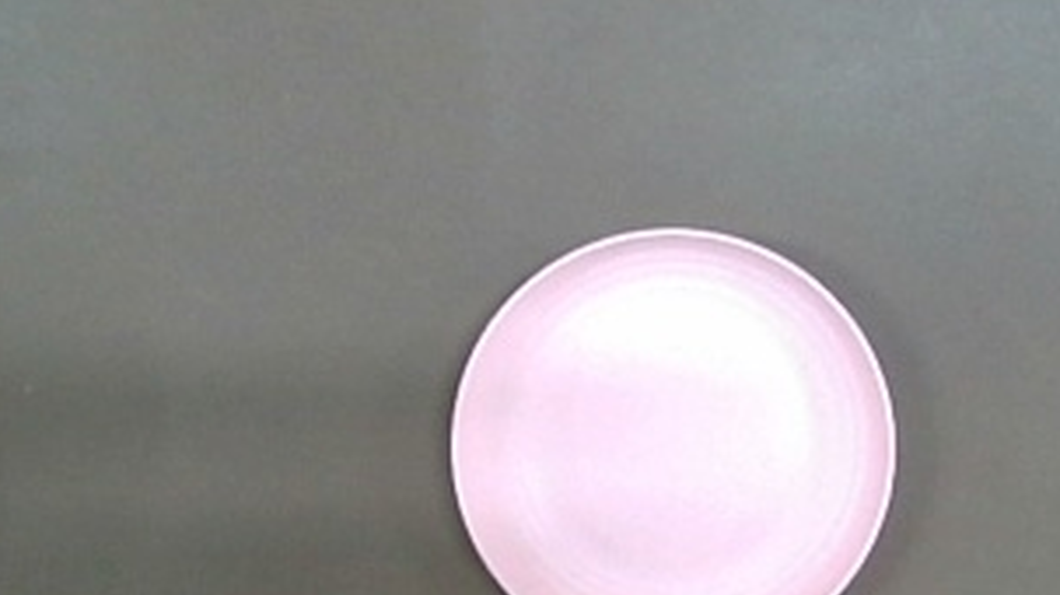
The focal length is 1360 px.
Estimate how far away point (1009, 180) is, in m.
0.61
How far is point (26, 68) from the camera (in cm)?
61.8
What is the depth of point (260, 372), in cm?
62.5
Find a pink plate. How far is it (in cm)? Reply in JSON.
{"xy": [676, 428], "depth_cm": 61.6}
